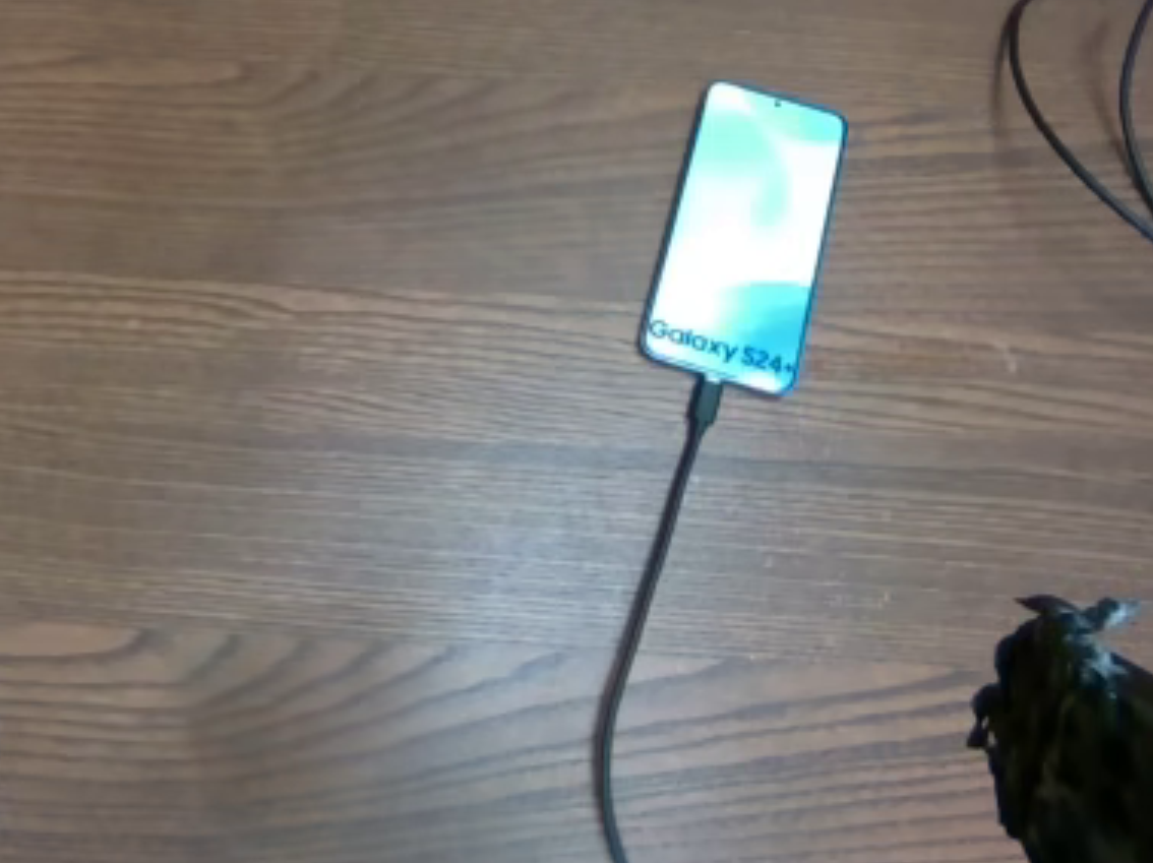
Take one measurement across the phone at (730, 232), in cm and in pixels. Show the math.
Actual size ≈ 7.3 cm
Edge pixels: (673, 218), (818, 255)
Size in pixels = sqrt((818 - 673)^2 + (255 - 218)^2) = 150 px
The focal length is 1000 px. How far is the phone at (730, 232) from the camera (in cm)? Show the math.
Depth = focal length * actual size / size in pixels = 1000 * 7.3 / 150 = 48.7 cm
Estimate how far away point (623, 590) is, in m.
0.441
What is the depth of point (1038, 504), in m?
0.462
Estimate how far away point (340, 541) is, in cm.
44.2
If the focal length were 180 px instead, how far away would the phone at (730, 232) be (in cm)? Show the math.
Depth = focal length * actual size / size in pixels = 180 * 7.3 / 150 = 8.8 cm
